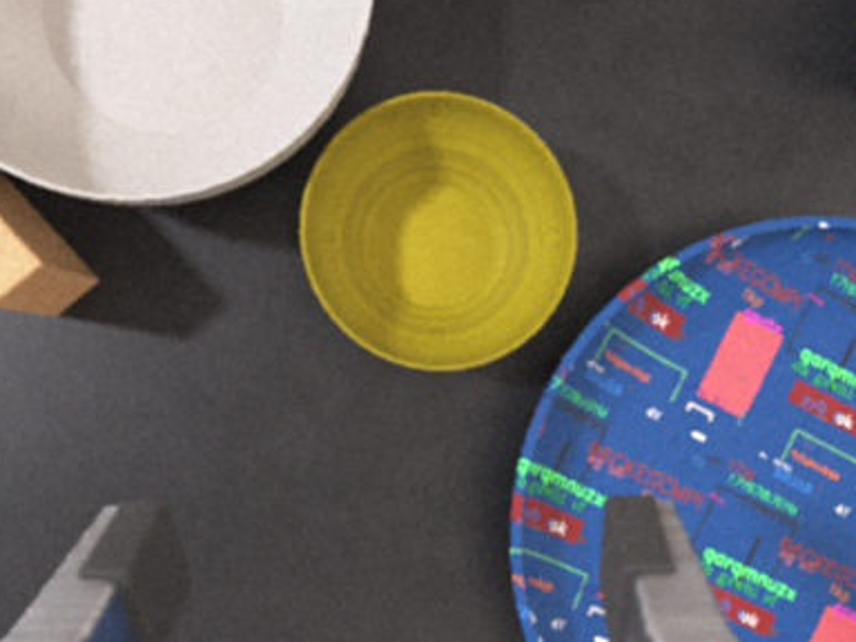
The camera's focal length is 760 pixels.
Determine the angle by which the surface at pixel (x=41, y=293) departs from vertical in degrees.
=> 0
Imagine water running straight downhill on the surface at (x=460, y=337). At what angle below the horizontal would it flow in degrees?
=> 51
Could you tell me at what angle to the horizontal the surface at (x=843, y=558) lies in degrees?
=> 0
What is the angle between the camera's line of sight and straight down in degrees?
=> 4
